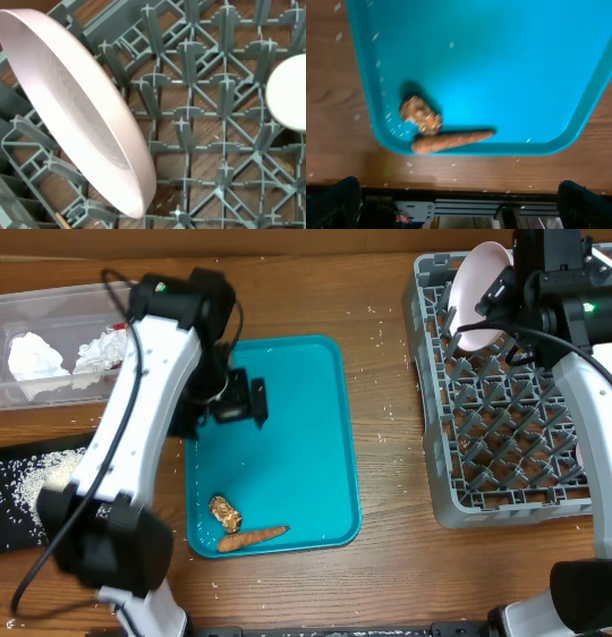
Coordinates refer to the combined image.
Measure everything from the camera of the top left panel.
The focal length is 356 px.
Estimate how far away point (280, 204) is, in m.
0.351
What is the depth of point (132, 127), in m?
0.213
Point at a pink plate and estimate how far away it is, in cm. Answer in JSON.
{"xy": [77, 104], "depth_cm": 31.1}
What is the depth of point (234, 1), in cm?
40.7
